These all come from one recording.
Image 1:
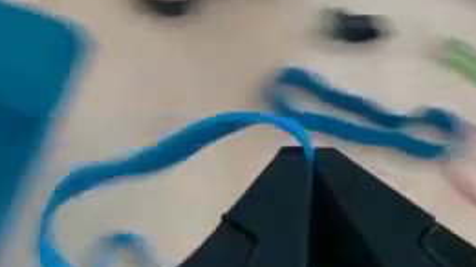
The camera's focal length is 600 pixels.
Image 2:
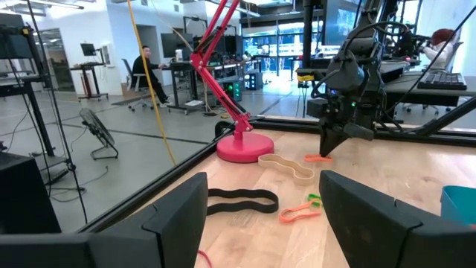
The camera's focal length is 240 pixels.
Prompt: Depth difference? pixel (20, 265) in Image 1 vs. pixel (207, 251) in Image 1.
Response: It's 213 mm farther away.

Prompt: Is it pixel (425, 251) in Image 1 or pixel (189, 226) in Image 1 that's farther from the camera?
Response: Pixel (189, 226) in Image 1 lies farther out.

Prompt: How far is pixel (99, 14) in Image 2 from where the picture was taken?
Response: The depth is 5108 mm.

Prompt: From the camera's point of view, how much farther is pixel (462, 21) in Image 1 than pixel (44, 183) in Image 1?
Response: Around 249 mm deeper.

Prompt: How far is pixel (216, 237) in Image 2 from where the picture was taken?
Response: Somewhere near 332 mm.

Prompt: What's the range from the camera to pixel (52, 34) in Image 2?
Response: 5025 mm, roughly.

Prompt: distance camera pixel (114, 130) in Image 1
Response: Looks like 347 mm.

